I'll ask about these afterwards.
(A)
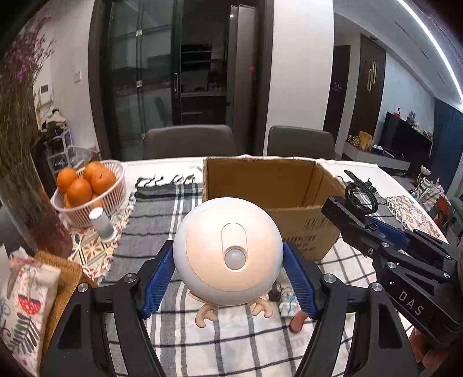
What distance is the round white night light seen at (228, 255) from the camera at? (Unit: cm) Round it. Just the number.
9

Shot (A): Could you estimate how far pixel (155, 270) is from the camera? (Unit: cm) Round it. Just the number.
8

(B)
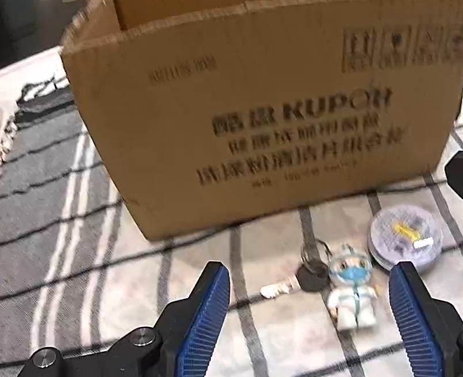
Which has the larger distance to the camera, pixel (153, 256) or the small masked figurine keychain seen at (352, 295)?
pixel (153, 256)

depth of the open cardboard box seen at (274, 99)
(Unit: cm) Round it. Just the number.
18

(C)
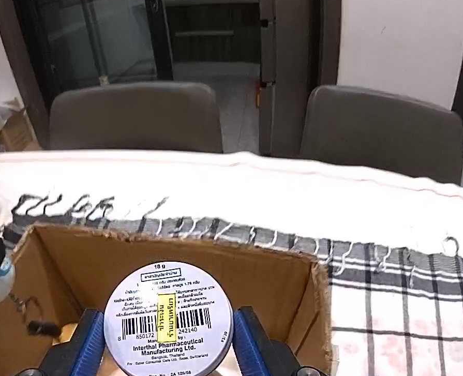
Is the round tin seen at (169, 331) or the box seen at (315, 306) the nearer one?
round tin

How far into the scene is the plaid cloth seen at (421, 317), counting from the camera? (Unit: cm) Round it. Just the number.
32

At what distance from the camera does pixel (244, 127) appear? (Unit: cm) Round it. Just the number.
214

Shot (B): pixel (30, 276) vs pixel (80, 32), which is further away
pixel (30, 276)

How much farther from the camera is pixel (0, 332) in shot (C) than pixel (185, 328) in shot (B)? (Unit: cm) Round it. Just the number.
9

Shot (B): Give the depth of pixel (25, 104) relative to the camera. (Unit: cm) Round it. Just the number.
45

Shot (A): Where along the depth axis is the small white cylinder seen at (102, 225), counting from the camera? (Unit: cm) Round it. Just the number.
31

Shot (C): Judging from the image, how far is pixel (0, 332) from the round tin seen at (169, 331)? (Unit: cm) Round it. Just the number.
18

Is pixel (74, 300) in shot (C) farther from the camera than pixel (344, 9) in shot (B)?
yes

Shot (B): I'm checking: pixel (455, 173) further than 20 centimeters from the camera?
no

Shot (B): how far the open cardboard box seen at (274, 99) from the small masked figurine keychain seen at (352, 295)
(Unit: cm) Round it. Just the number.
12

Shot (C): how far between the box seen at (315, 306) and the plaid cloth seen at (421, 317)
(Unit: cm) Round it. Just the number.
24

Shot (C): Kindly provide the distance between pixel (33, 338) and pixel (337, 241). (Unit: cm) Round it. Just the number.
38

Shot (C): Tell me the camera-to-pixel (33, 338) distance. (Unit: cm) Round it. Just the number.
22

